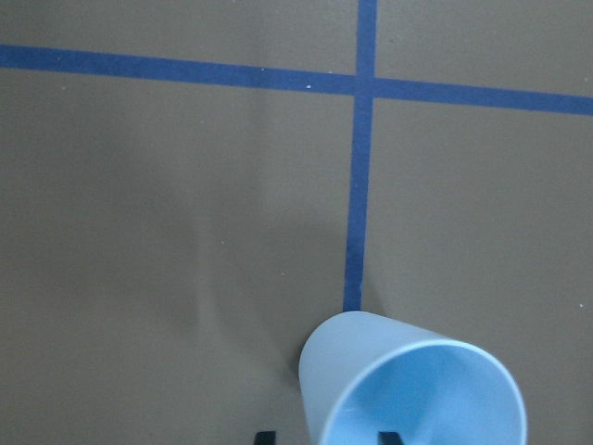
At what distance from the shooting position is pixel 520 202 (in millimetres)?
238

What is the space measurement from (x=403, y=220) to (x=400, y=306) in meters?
0.05

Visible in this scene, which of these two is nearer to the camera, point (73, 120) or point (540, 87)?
point (73, 120)

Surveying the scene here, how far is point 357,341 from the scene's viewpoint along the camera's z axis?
18.6 centimetres

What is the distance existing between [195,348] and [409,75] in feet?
0.58

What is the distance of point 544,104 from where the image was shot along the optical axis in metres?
0.24

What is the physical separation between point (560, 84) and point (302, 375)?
209 millimetres

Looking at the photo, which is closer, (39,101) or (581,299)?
(39,101)

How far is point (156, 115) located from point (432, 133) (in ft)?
0.46

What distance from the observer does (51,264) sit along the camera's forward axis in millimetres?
200

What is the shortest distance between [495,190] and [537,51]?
79 mm

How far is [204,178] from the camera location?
208mm

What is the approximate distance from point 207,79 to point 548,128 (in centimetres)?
18.5

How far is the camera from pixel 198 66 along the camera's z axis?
0.20m

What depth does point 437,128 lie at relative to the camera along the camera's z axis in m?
0.23

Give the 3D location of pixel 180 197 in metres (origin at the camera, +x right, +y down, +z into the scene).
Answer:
(-0.056, -0.013, 0.207)

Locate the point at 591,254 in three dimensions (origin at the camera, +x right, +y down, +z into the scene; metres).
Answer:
(0.172, 0.018, 0.249)

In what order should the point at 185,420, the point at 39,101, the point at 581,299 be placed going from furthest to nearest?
the point at 581,299
the point at 185,420
the point at 39,101

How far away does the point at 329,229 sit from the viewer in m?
0.22

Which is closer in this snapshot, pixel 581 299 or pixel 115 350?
pixel 115 350

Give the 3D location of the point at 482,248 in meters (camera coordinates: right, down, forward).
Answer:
(0.102, 0.014, 0.237)

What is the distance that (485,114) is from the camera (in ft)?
0.76

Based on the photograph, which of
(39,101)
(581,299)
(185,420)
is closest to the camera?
(39,101)
